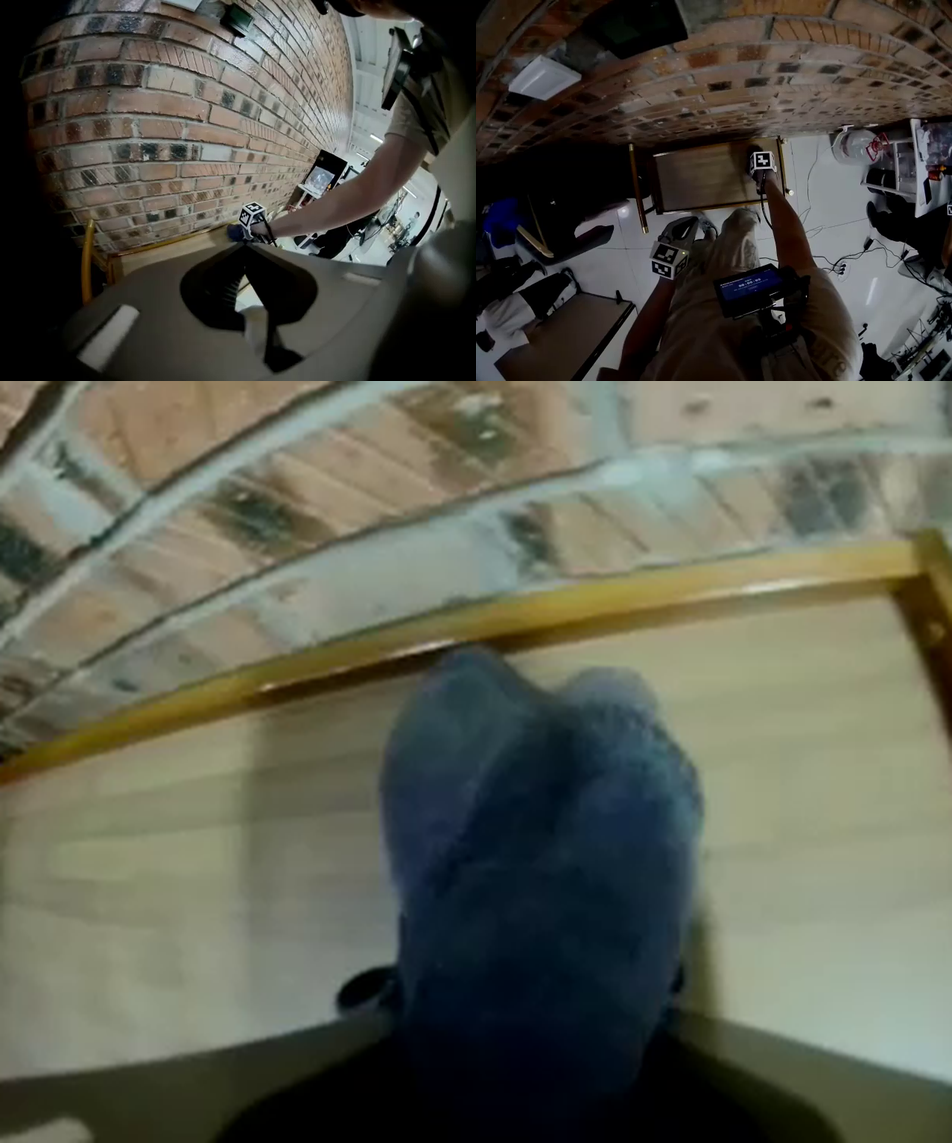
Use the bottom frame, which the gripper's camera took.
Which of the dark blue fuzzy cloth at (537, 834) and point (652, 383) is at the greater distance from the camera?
point (652, 383)
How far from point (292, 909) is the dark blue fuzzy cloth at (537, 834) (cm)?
about 10.0 cm
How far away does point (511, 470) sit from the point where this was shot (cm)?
about 16.2 cm
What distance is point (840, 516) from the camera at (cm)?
about 15.8 cm
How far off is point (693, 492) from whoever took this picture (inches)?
about 6.4 in
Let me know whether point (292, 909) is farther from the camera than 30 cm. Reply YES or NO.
NO
